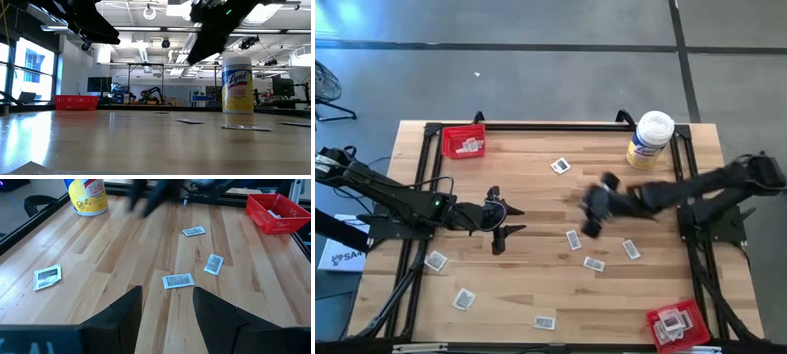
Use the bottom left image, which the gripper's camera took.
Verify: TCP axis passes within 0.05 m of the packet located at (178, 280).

no

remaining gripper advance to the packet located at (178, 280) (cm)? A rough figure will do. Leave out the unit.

20

